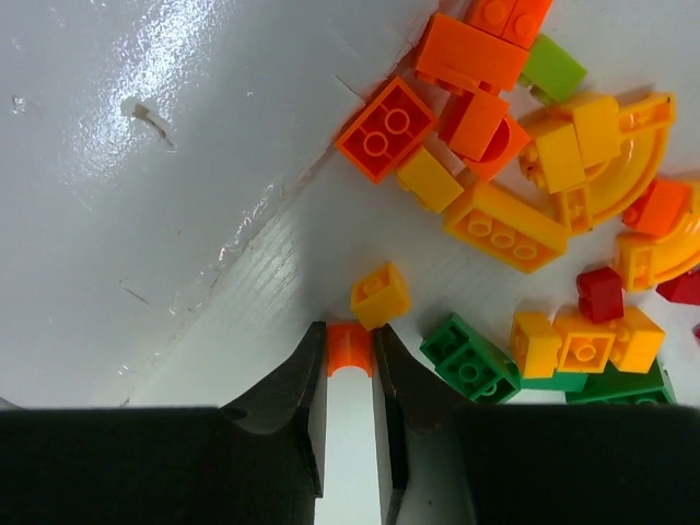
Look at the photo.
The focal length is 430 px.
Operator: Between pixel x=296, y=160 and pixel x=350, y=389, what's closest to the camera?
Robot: pixel x=296, y=160
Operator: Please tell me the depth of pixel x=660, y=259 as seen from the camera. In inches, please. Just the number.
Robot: 5.2
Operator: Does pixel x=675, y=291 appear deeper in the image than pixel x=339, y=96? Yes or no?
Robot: Yes
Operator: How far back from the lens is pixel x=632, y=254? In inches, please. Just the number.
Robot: 5.1
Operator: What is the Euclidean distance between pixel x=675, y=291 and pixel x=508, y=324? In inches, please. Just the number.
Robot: 2.1
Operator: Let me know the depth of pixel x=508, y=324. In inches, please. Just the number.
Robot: 5.8
